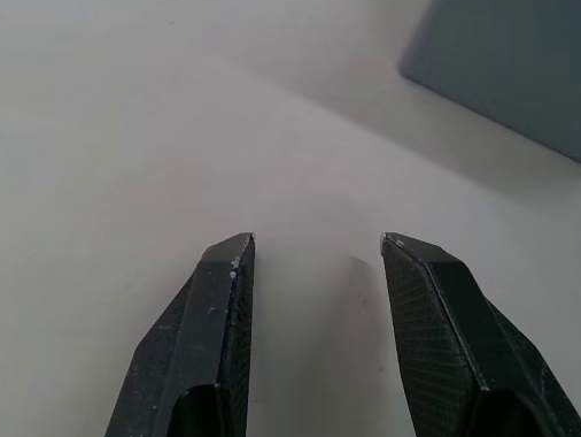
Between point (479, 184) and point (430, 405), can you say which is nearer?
point (430, 405)

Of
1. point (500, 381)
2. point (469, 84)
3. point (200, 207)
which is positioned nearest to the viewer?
point (500, 381)

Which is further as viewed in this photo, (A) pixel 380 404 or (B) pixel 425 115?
(B) pixel 425 115

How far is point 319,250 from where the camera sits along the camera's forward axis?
10.8 centimetres

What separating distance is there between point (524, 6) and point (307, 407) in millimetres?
112

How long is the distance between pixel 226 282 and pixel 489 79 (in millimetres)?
109

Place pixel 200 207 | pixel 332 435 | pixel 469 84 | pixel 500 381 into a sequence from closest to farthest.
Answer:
1. pixel 500 381
2. pixel 332 435
3. pixel 200 207
4. pixel 469 84

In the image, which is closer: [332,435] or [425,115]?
[332,435]

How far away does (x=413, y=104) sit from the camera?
0.147 metres

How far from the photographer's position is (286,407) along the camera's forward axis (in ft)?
0.285

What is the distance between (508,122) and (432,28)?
41mm

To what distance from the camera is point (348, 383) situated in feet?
0.300

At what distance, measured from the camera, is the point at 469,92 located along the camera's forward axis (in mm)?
143

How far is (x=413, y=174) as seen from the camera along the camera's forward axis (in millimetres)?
132

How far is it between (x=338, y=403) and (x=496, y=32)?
0.106 m

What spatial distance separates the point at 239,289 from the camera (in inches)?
2.87

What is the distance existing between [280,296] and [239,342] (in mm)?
30

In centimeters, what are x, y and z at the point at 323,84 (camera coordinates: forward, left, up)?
(14.3, -1.0, 4.2)

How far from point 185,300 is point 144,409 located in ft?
0.060

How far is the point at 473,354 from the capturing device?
0.061 metres

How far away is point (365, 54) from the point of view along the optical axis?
0.154 meters

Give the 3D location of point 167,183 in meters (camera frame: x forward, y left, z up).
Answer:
(0.110, 0.030, 0.009)

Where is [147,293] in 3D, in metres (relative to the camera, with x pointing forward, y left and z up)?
(0.095, 0.030, -0.016)
